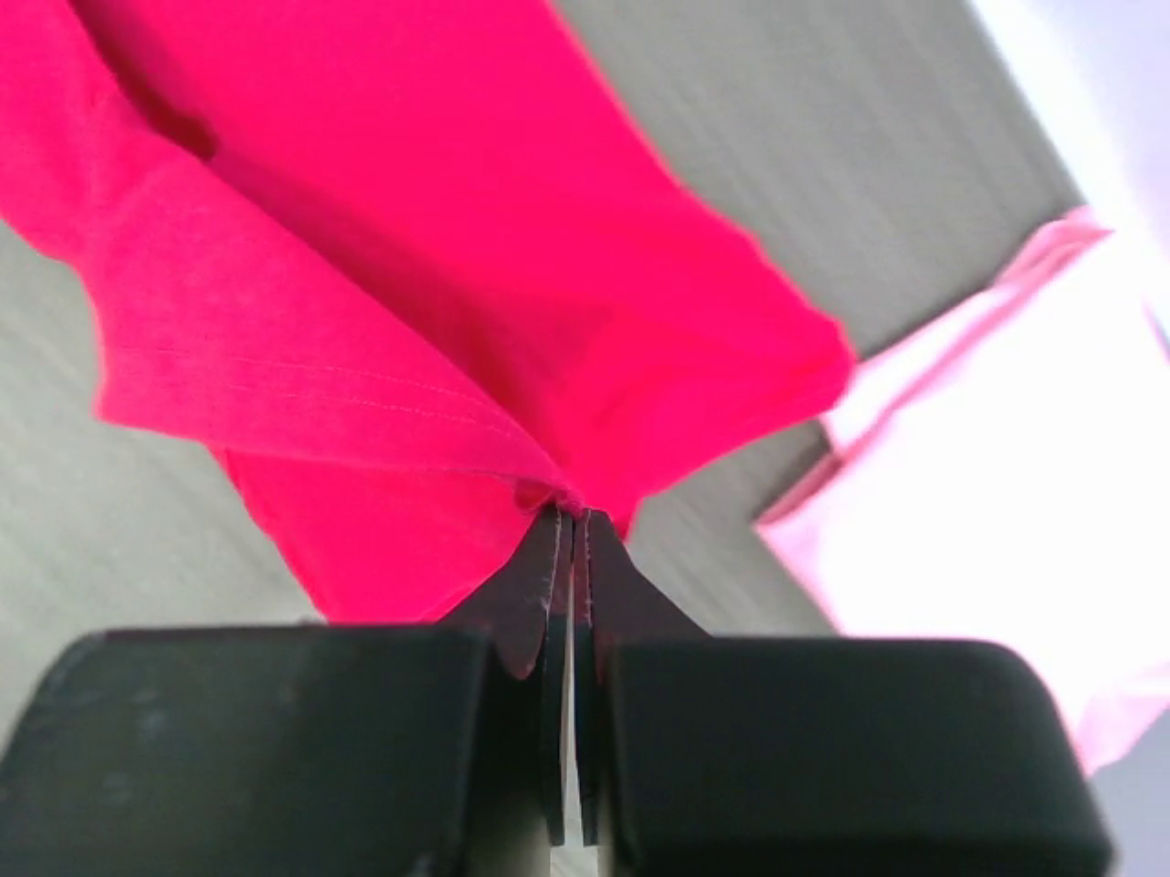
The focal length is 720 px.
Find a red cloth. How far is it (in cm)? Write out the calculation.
Position in the image: (392, 265)
Edge pixels: (165, 432), (580, 55)
Apparent span = sqrt((580 - 165)^2 + (432 - 55)^2) = 561 px
Real span: about 22.0 cm
Distance = focal length * real span / apparent span = 720 * 22.0 / 561 = 28.2 cm
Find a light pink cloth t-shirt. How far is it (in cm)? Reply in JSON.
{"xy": [989, 494], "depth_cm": 34.0}
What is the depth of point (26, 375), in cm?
27.1
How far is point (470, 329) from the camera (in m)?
0.295
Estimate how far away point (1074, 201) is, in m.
0.369
